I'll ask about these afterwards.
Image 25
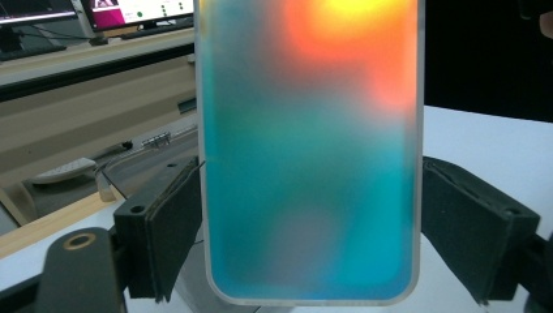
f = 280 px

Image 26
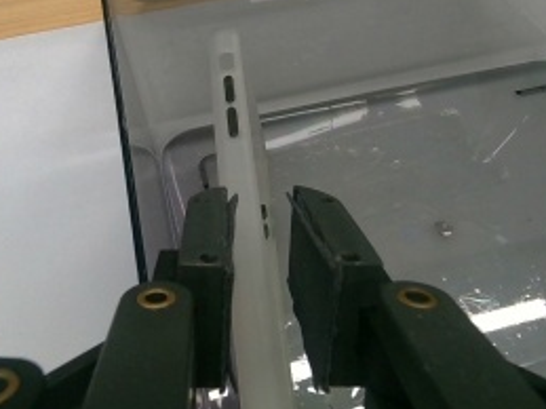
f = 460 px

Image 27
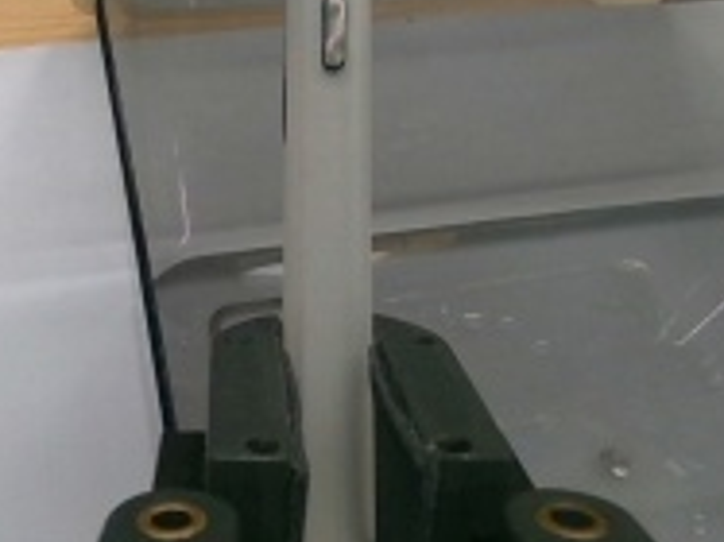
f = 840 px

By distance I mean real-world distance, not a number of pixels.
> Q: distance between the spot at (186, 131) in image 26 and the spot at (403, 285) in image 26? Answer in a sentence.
It's about 16.8 centimeters.
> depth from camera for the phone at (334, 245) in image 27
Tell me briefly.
Close to 8.5 centimeters.
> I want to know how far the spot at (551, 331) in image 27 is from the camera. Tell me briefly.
Estimated at 24.4 centimeters.
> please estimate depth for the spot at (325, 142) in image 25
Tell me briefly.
8.5 centimeters, roughly.
